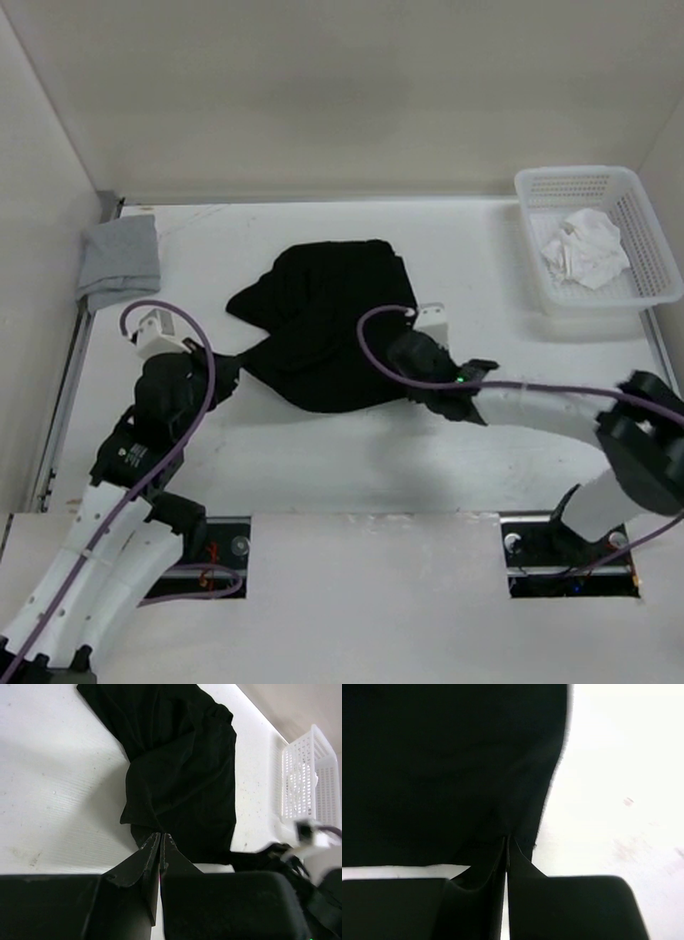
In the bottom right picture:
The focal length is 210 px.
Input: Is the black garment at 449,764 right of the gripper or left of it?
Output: left
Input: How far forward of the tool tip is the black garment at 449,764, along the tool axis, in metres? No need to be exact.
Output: 0.05
